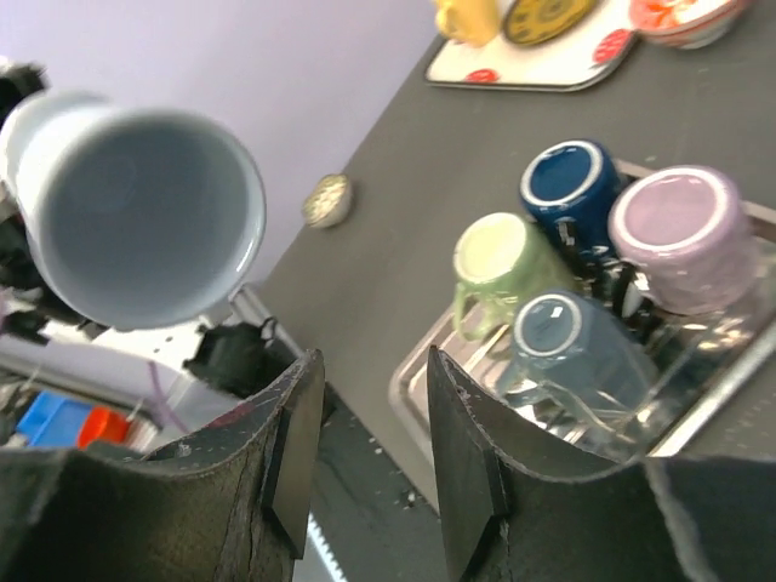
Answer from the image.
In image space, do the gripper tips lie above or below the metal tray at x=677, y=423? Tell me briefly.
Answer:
The gripper tips appear above the metal tray at x=677, y=423 in the camera image.
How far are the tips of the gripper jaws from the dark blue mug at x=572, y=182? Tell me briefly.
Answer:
approx 32.4 cm
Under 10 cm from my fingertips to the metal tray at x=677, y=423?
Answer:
nope
